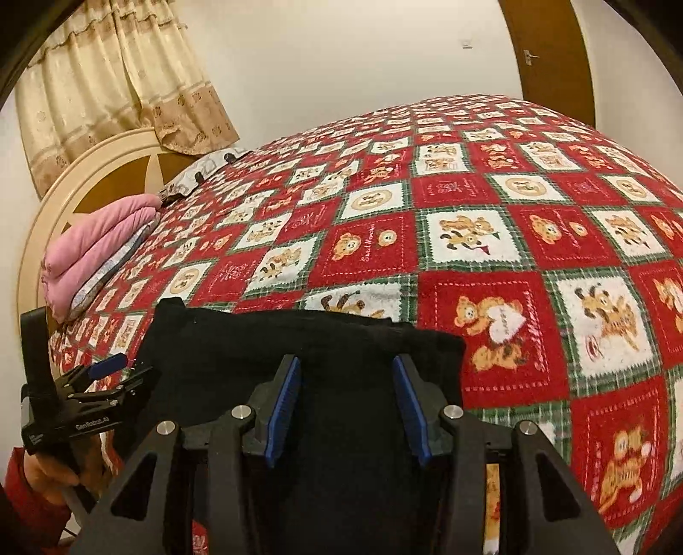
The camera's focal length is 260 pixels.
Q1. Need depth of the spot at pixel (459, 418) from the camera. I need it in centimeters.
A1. 6.9 centimeters

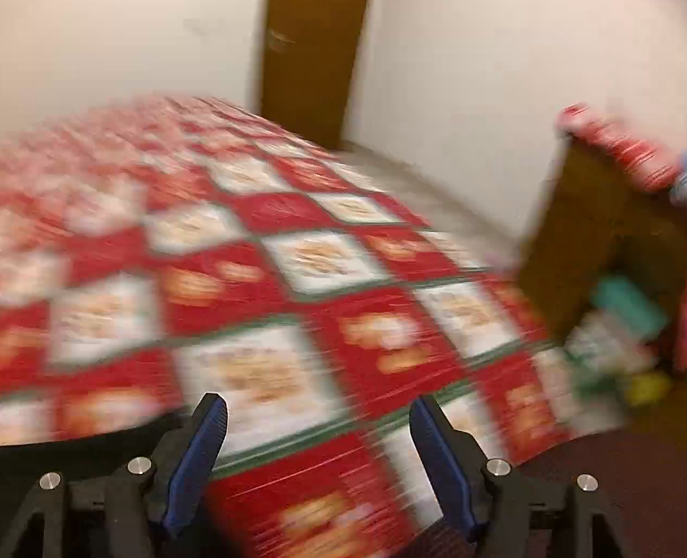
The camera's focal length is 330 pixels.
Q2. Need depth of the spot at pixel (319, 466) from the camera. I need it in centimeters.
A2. 16.1 centimeters

